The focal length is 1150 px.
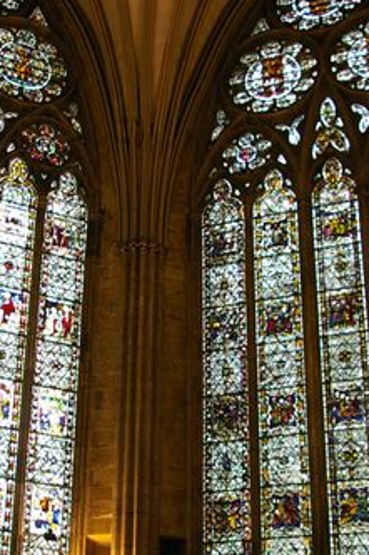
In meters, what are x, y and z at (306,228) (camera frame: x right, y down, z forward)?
(2.04, -0.81, 19.47)

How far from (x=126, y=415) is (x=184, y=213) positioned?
4.21 metres

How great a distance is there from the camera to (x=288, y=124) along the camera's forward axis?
20.7 meters

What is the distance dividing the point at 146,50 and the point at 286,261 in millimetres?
4441

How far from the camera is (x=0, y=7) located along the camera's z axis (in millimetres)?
21105

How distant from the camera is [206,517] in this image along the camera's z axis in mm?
17643

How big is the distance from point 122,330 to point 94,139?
4035 mm

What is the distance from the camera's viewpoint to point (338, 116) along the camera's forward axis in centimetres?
2042

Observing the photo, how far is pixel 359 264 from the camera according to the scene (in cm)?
1892

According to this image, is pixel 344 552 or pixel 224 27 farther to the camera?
pixel 224 27

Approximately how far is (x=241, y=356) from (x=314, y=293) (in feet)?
5.18

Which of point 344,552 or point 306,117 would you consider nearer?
point 344,552

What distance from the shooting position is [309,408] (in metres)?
17.9

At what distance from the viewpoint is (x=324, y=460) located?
1748 centimetres

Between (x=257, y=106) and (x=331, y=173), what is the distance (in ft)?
6.58

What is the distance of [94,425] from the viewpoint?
17938mm

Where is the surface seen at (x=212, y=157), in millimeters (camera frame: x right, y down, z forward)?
(496, -2096, 20644)

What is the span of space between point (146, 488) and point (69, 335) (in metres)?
3.14

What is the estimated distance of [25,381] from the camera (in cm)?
1803

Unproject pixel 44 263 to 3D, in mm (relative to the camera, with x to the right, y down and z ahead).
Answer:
(-2347, -235, 19205)

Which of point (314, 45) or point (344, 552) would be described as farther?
point (314, 45)
